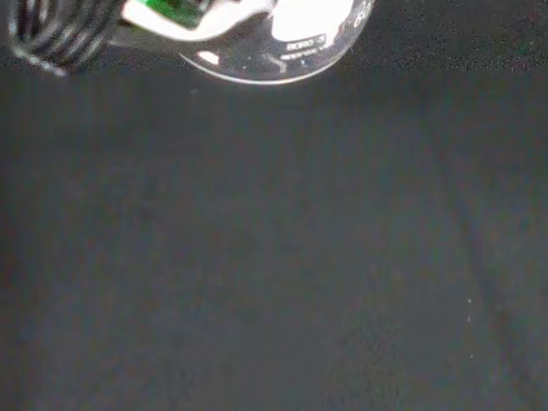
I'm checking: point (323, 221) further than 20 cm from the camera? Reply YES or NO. YES
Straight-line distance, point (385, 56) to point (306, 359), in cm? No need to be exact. Going straight from point (385, 56) to point (306, 359) covers 14 cm.
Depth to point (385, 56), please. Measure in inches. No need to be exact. The camera is separated from point (385, 56) by 13 in.
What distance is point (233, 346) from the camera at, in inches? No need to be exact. From the lens, point (233, 346) is about 10 in away.
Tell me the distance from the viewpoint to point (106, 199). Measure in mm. The range from the camera to point (106, 199) is 288 mm.
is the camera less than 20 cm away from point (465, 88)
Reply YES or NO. NO
